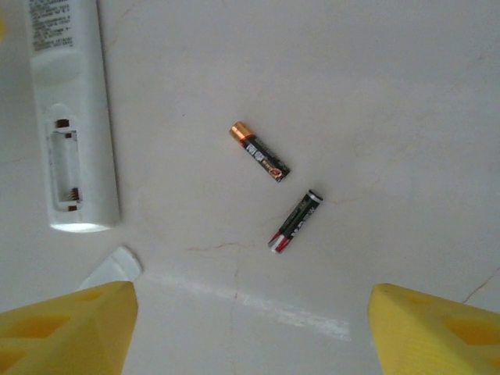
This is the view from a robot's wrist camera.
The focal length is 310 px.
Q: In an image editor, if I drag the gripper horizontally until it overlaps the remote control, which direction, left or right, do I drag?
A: left
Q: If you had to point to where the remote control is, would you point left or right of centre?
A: left
